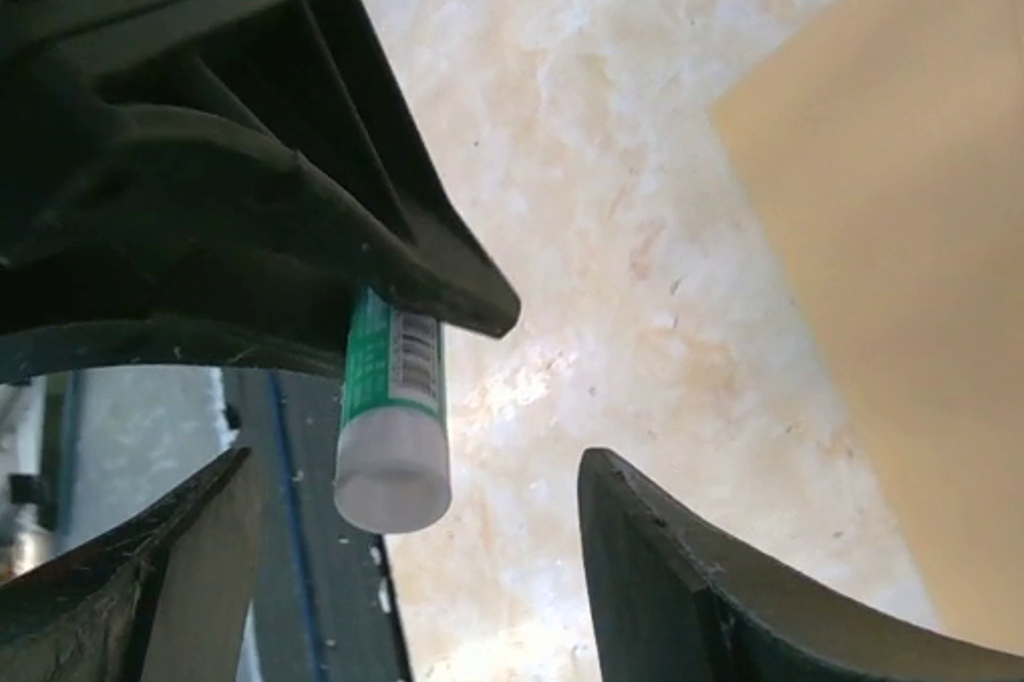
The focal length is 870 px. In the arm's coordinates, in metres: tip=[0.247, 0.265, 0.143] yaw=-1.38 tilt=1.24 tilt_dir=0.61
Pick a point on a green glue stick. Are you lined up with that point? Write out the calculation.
Green glue stick: at (391, 445)
Where the gripper would land if it went straight down: (419, 465)
Gap right in the image ≈ 0.002 m
Gap up in the image ≈ 0.003 m
Image right, in the arm's axes = (cos(yaw), sin(yaw)) = (cos(-1.38), sin(-1.38)) = (0.190, -0.982)
Image up, in the arm's axes = (-sin(yaw), cos(yaw)) = (0.982, 0.190)
Move = gap right * image right + gap up * image up = 0.002 * (0.190, -0.982) + 0.003 * (0.982, 0.190) = (0.003, -0.001) m
New position = tip + move = (0.247, 0.265) + (0.003, -0.001) = (0.250, 0.264) m
Distance to move = sqrt(0.003^2 + (-0.001)^2) = 0.003 m
Lined up (within 0.02 m)? 0.003 < 0.02, so yes
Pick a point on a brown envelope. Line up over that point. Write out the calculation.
Brown envelope: at (1008, 137)
Where the gripper would land if it went straight down: (419, 465)
Gap right in the image ≈ 0.059 m
Gap up in the image ≈ 0.076 m
Image right, in the arm's axes = (cos(yaw), sin(yaw)) = (cos(-1.38), sin(-1.38)) = (0.190, -0.982)
Image up, in the arm's axes = (-sin(yaw), cos(yaw)) = (0.982, 0.190)
Move = gap right * image right + gap up * image up = 0.059 * (0.190, -0.982) + 0.076 * (0.982, 0.190) = (0.086, -0.043) m
New position = tip + move = (0.247, 0.265) + (0.086, -0.043) = (0.333, 0.222) m
Distance to move = sqrt(0.086^2 + (-0.043)^2) = 0.096 m
Lined up to begin with (within 0.02 m)? 0.096 >= 0.02, so no
